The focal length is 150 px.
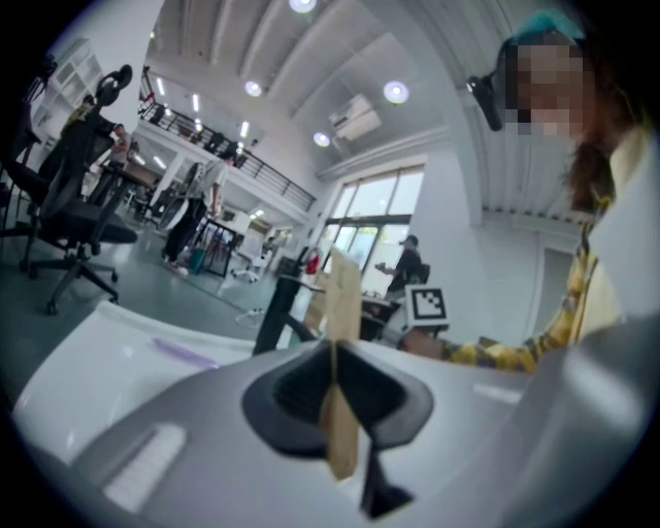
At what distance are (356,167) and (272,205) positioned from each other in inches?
134.01

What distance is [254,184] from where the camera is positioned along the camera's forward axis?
4.81 metres

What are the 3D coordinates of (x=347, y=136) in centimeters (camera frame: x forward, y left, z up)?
(425.7, -49.1, 419.5)

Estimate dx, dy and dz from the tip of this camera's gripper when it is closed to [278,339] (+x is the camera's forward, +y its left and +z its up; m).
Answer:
(0.152, 0.106, -0.088)

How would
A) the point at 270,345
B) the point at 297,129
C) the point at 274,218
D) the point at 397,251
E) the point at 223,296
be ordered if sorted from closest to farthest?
the point at 270,345 → the point at 223,296 → the point at 397,251 → the point at 297,129 → the point at 274,218

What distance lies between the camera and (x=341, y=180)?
5.54 m

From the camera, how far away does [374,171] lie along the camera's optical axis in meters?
4.56

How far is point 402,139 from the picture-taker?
330.1 cm

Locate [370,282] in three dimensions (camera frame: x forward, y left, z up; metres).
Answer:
(3.460, -0.881, -0.418)

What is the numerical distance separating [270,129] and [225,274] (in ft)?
20.20

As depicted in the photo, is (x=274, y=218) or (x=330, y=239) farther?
(x=274, y=218)

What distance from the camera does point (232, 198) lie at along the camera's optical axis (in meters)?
6.21

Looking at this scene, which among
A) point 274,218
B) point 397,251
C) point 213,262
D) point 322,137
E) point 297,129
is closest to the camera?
point 213,262

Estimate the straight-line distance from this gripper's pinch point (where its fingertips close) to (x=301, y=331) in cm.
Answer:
12.3

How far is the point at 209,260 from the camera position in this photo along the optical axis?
2.31 meters

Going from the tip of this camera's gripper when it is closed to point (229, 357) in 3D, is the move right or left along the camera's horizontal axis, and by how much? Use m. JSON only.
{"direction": "left", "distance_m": 0.189}

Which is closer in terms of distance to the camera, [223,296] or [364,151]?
[223,296]

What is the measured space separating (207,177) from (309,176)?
18.226ft

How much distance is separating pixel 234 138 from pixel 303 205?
12.728 ft

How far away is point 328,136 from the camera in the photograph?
5104mm

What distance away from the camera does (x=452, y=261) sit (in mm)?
2136

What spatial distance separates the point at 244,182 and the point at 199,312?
5283mm

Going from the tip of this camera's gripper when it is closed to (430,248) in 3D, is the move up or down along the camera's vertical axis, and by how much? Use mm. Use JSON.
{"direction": "up", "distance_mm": 332}

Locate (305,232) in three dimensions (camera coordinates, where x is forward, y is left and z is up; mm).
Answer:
(5825, 1007, 1200)

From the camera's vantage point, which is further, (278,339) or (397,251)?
(397,251)

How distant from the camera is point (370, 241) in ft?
12.83

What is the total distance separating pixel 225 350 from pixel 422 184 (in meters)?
4.01
